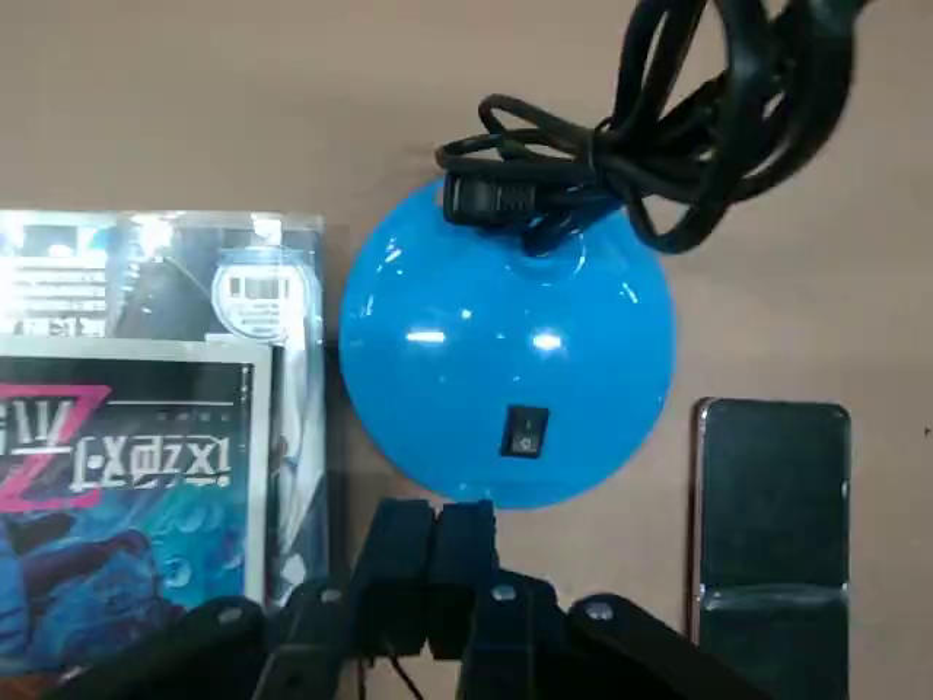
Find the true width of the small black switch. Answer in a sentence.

I'd put it at 0.014 m.

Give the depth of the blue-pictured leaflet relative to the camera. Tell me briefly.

Estimated at 0.192 m.

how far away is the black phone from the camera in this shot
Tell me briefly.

Looks like 0.247 m.

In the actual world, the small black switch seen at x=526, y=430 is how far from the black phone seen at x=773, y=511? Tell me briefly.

~0.130 m

